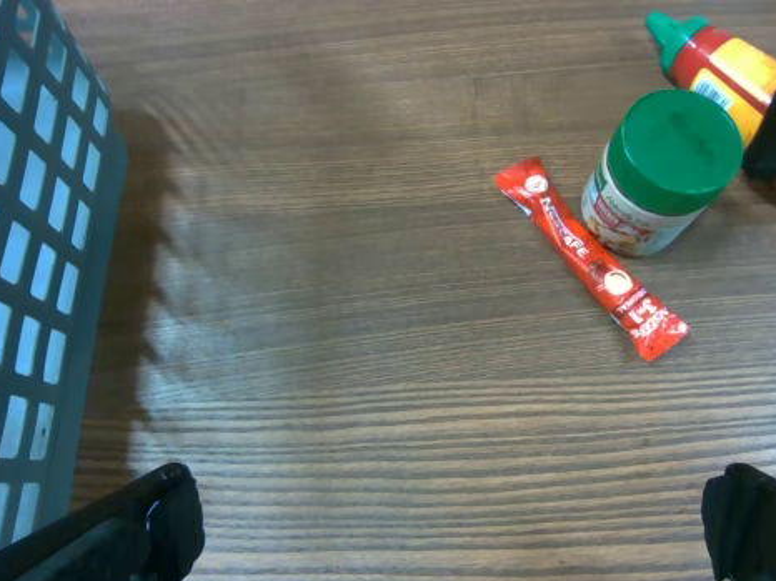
Give me the width of the green cap located at 676,150, please.
=> 69 mm
Is the bottle located at 713,64 farther from the camera than the green cap located at 676,150, or is it the other way around?
=> the bottle
